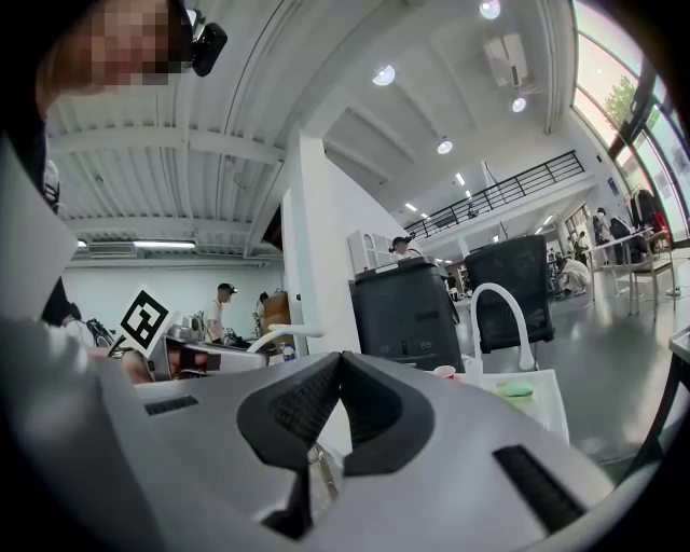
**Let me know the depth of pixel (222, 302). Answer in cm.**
about 208.1 cm

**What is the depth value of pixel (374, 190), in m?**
about 6.449 m

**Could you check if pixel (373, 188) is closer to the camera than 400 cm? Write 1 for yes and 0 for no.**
0

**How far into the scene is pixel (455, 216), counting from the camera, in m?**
about 4.678 m

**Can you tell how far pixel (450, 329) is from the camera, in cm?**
about 76.9 cm

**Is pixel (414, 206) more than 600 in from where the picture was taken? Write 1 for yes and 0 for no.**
0

